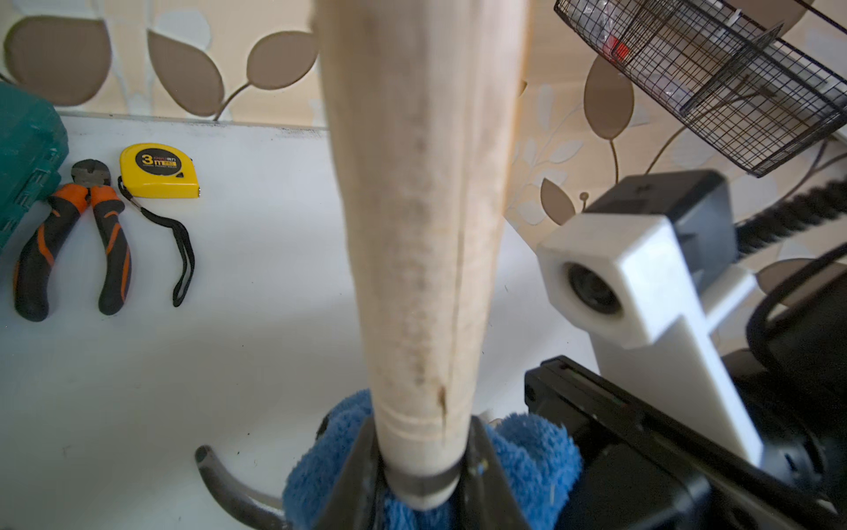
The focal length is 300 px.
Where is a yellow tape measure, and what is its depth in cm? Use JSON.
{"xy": [157, 170], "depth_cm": 29.0}
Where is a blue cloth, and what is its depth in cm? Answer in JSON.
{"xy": [539, 457], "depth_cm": 10.2}
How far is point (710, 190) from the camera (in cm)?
9.7
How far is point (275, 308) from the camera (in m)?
0.296
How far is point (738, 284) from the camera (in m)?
0.106
